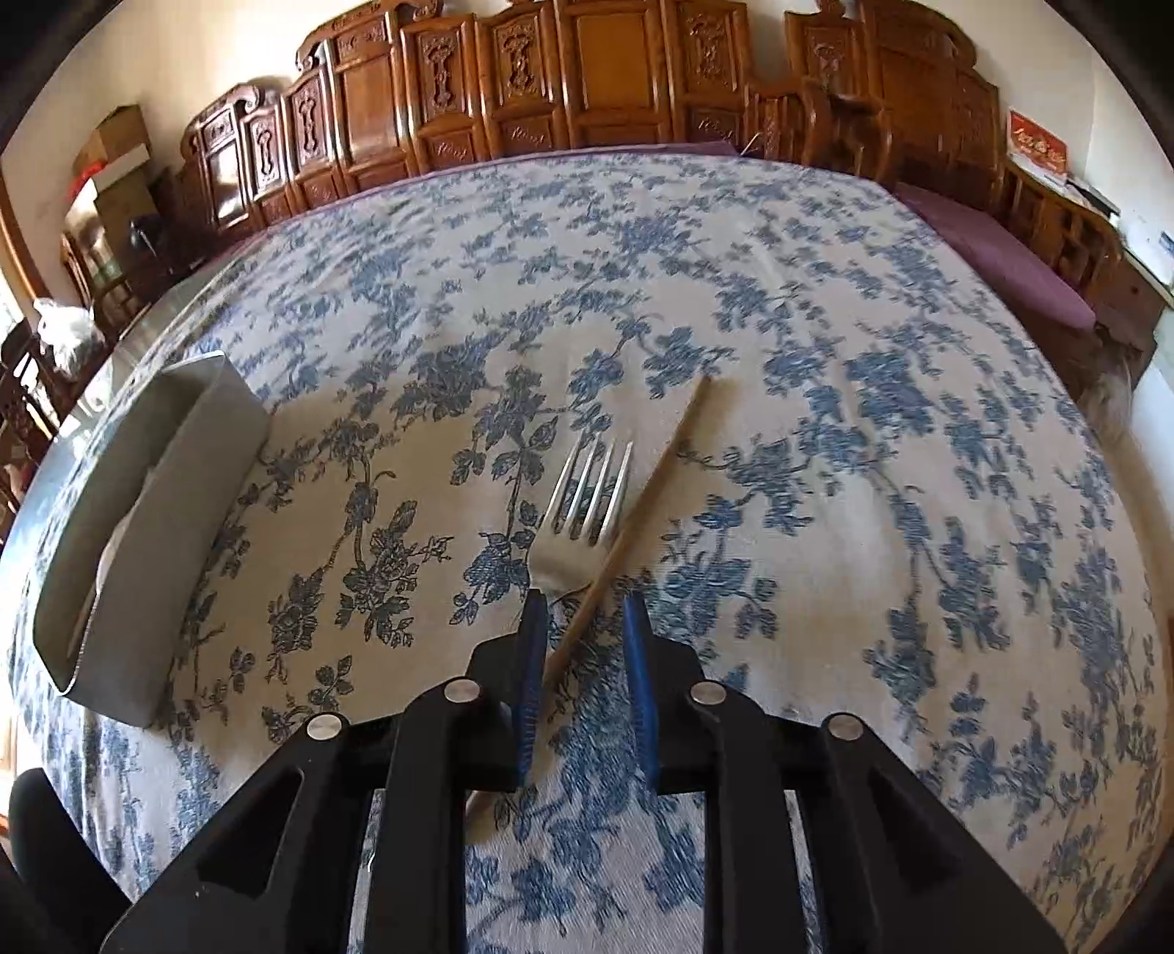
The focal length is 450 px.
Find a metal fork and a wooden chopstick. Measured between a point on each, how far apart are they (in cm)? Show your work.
Metal fork: pixel (569, 555), depth ≈ 15.6 cm
Wooden chopstick: pixel (633, 531), depth ≈ 16.0 cm
Gap across the image ≈ 2.4 cm
Depth gap = 16.0 - 15.6 = 0.4 cm
Total distance = sqrt(gap across the image^2 + depth gap^2) = sqrt(2.4^2 + 0.4^2) = 2.4 cm
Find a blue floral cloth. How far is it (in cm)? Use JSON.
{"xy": [890, 528], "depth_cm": 14.7}
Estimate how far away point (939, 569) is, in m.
0.133
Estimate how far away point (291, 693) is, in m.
0.134
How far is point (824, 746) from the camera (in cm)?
6.3
